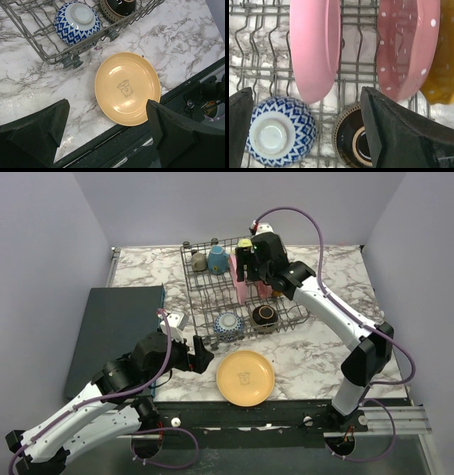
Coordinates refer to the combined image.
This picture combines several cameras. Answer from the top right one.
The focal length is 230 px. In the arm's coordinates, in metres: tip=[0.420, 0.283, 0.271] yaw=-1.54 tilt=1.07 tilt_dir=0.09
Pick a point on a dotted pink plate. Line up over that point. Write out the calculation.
Dotted pink plate: at (408, 20)
Spot straight below the gripper: (331, 103)
Error right in the picture ≈ 0.102 m
Error up in the picture ≈ 0.093 m
Picture right, in the arm's axes = (cos(yaw), sin(yaw)) = (cos(-1.54), sin(-1.54)) = (0.031, -1.000)
Picture up, in the arm's axes = (-sin(yaw), cos(yaw)) = (1.000, 0.031)
Move = error right * picture right + error up * picture up = 0.102 * (0.031, -1.000) + 0.093 * (1.000, 0.031) = (0.096, -0.099) m
New position = tip + move = (0.420, 0.283) + (0.096, -0.099) = (0.516, 0.184) m
Length of the move = sqrt(0.096^2 + (-0.099)^2) = 0.138 m
Lined up before moving (within 0.02 m)? 0.138 >= 0.02, so no
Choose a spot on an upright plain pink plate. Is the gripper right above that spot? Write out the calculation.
Upright plain pink plate: at (315, 26)
Spot straight below the gripper: (331, 103)
Error right in the picture ≈ -0.003 m
Error up in the picture ≈ 0.069 m
Picture right, in the arm's axes = (cos(yaw), sin(yaw)) = (cos(-1.54), sin(-1.54)) = (0.031, -1.000)
Picture up, in the arm's axes = (-sin(yaw), cos(yaw)) = (1.000, 0.031)
Move = error right * picture right + error up * picture up = -0.003 * (0.031, -1.000) + 0.069 * (1.000, 0.031) = (0.069, 0.005) m
New position = tip + move = (0.420, 0.283) + (0.069, 0.005) = (0.489, 0.288) m
Length of the move = sqrt(0.069^2 + 0.005^2) = 0.069 m
Lined up (within 0.02 m)? 0.069 >= 0.02, so no
